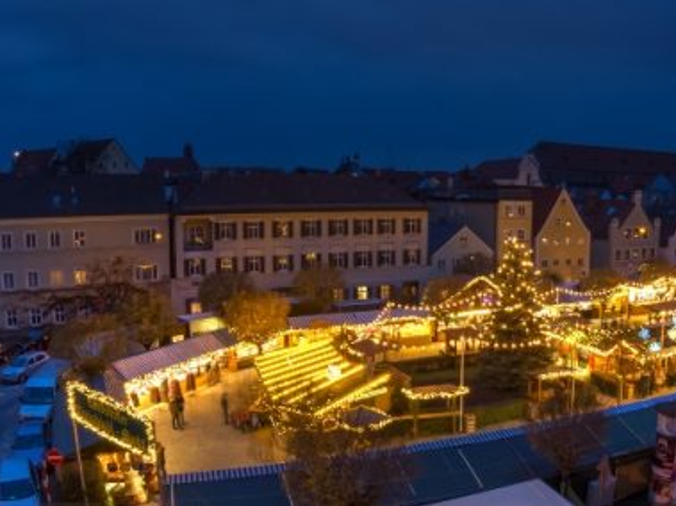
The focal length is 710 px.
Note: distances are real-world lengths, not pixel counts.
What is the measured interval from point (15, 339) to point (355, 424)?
24.8 meters

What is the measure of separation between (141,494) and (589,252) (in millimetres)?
37718

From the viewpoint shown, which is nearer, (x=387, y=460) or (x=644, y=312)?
(x=387, y=460)

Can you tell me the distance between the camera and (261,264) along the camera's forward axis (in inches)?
1688

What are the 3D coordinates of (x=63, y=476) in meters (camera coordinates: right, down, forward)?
(-7.14, 5.94, 20.67)

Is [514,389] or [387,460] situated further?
[514,389]

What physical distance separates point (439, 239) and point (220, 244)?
1403 centimetres

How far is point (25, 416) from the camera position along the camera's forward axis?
26.3 meters

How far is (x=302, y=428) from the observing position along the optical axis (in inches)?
727

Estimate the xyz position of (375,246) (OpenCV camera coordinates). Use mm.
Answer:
(2477, -404, 44861)

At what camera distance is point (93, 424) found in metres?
20.8

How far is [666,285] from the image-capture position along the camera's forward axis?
1572 inches

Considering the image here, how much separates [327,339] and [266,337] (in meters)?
2.63

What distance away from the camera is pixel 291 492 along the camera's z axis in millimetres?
16208

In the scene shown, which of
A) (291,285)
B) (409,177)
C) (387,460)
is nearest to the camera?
(387,460)

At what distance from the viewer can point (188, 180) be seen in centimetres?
4777

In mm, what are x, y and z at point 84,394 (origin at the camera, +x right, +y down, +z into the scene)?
(-6940, 3956, 21595)

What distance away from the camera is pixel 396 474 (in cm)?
1588

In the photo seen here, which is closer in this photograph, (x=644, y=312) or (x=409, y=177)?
(x=644, y=312)

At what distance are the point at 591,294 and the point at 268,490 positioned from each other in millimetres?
23961

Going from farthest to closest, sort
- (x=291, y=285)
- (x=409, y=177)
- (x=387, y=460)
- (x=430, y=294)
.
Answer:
1. (x=409, y=177)
2. (x=291, y=285)
3. (x=430, y=294)
4. (x=387, y=460)

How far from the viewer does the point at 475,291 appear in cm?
3253

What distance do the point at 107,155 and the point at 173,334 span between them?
4216cm
